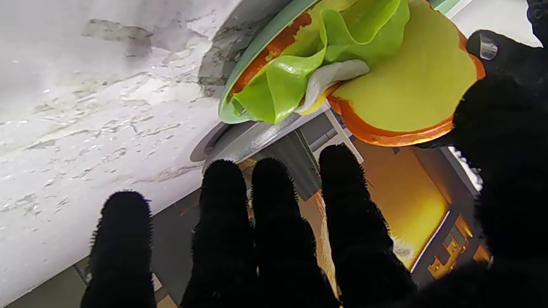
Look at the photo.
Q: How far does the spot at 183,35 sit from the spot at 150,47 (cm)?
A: 1.6 centimeters
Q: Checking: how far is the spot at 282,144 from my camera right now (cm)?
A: 81.8 centimeters
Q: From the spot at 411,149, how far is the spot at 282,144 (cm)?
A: 54.5 centimeters
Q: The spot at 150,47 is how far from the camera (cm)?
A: 14.9 centimeters
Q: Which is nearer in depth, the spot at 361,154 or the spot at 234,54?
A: the spot at 234,54
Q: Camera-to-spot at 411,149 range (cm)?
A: 114.1 centimeters
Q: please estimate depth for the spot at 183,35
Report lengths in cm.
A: 15.7 centimeters
